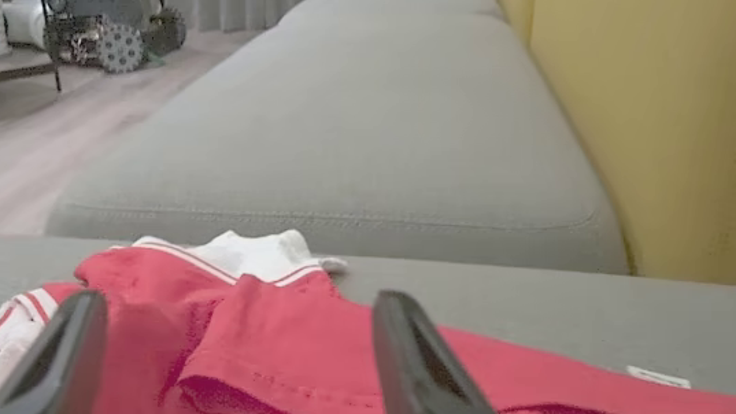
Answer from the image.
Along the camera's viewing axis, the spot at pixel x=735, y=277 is 0.56 m out.
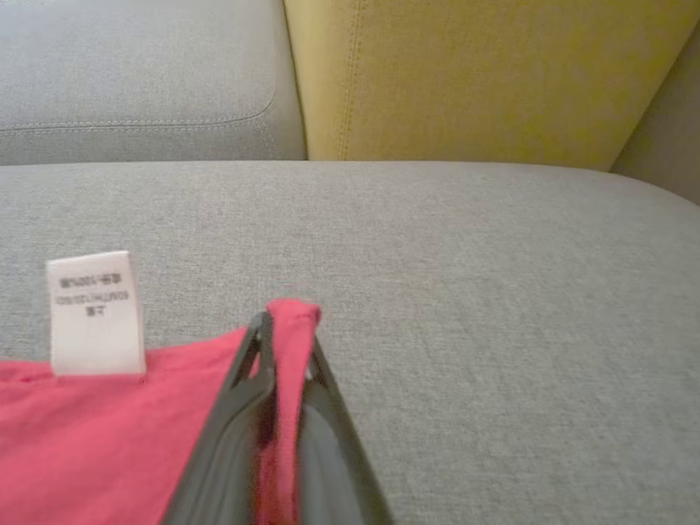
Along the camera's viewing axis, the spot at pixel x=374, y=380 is 0.16 m out.
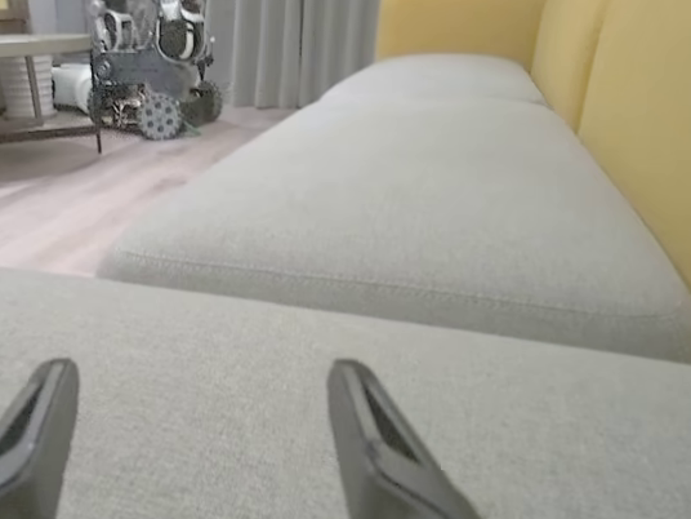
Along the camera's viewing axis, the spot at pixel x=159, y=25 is 2.85 m out.
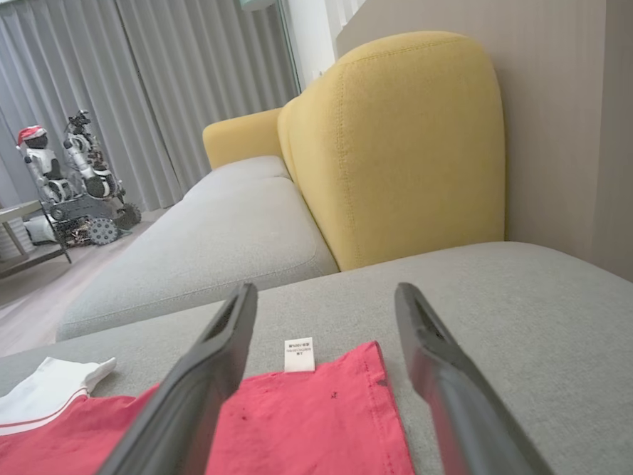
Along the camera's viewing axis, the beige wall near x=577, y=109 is 0.46 m out.
